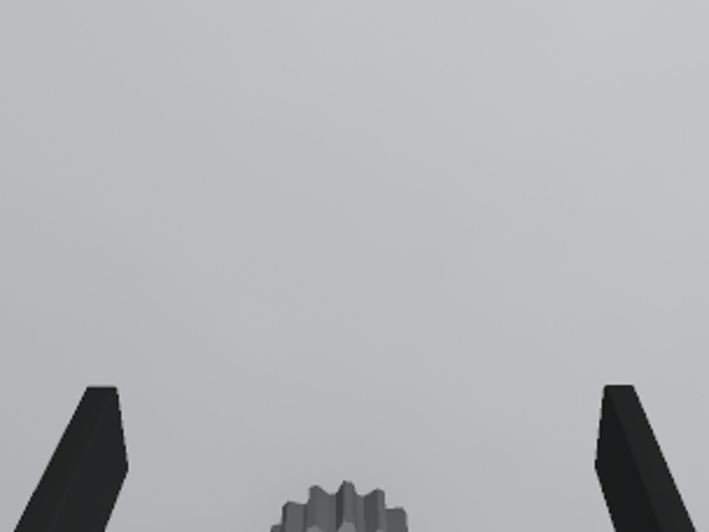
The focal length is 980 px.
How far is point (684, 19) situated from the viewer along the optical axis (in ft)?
0.72

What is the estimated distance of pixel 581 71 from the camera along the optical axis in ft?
0.74

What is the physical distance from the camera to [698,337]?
0.26 metres

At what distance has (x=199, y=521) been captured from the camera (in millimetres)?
279

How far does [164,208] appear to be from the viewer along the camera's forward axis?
239 mm

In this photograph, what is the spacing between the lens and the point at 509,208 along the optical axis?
0.24 m

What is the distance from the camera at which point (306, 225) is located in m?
0.24
